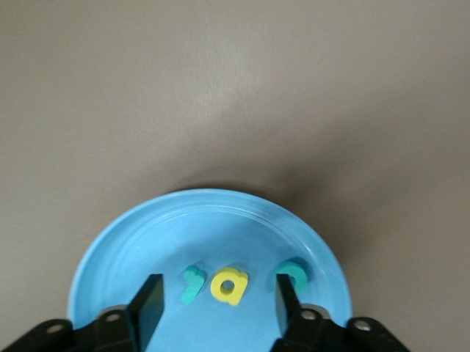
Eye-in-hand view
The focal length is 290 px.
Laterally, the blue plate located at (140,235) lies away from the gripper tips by 60 mm left.
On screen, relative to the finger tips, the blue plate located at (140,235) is higher.
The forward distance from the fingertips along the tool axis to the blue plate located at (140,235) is 44 mm.
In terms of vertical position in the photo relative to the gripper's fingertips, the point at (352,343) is further down.
